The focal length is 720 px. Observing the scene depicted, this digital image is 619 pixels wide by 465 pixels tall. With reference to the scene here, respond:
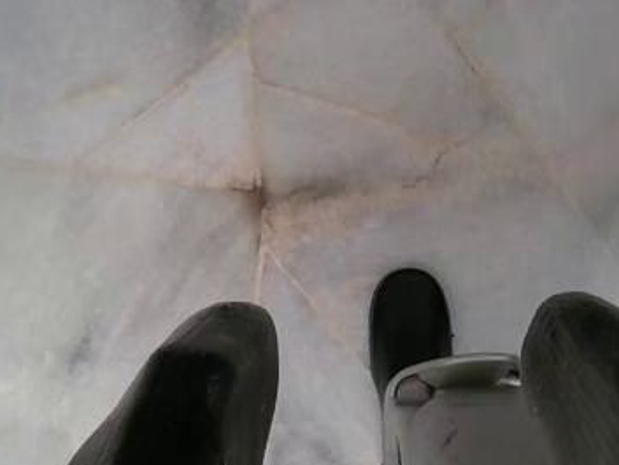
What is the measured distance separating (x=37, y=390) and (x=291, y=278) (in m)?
0.26

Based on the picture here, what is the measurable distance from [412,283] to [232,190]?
7.27 inches

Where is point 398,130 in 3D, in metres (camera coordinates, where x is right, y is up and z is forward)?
(0.080, 0.091, 0.648)

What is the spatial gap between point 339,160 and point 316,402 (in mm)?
222

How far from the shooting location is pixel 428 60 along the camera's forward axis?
0.65 metres

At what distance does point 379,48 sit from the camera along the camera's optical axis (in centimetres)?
65.2

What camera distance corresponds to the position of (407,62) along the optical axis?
0.65 metres

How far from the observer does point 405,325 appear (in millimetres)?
612

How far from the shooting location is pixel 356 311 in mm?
645

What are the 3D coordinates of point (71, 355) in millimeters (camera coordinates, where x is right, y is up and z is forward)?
(-224, -116, 674)

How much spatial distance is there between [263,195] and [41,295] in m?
0.23

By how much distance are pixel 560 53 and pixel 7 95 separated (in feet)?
1.66

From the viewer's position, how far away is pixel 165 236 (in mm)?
667

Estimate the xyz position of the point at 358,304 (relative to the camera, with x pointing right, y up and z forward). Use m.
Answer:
(0.044, -0.066, 0.645)

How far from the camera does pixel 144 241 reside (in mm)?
669

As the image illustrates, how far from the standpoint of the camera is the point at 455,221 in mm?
640

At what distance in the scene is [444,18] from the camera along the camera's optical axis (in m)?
0.65

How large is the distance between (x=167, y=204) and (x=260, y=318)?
22.81 inches
